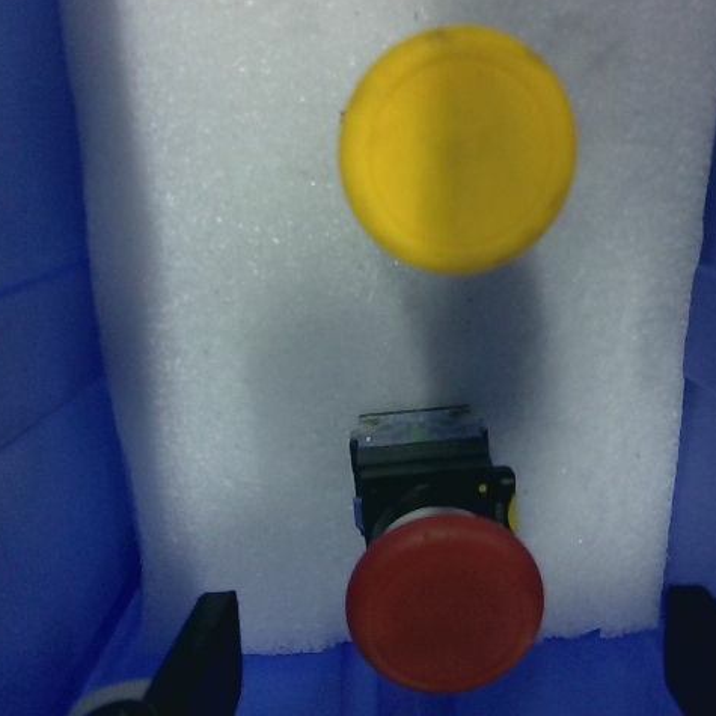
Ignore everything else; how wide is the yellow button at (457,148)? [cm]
Looks like 3.8 cm.
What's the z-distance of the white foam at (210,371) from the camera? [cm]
I'd estimate 19.6 cm.
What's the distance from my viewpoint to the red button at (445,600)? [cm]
The depth is 13.1 cm.
